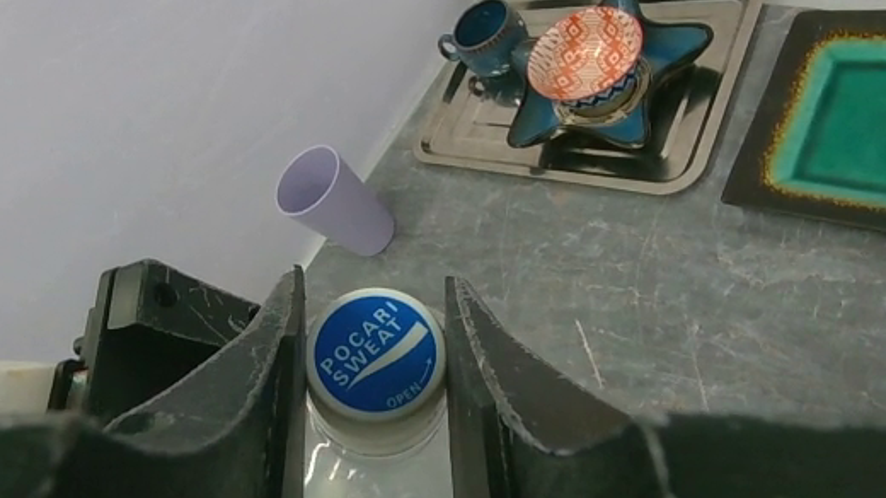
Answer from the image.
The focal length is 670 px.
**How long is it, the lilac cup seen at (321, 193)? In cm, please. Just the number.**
14.1

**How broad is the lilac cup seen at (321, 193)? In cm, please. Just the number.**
7.1

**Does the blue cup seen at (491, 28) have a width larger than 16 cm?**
no

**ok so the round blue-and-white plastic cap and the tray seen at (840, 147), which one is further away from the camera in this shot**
tray

